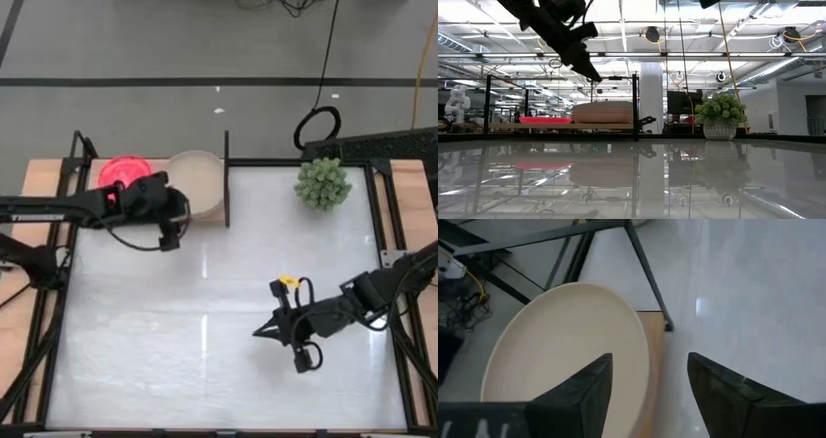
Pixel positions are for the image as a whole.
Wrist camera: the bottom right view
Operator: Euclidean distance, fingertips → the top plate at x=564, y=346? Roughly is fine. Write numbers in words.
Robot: Seven inches
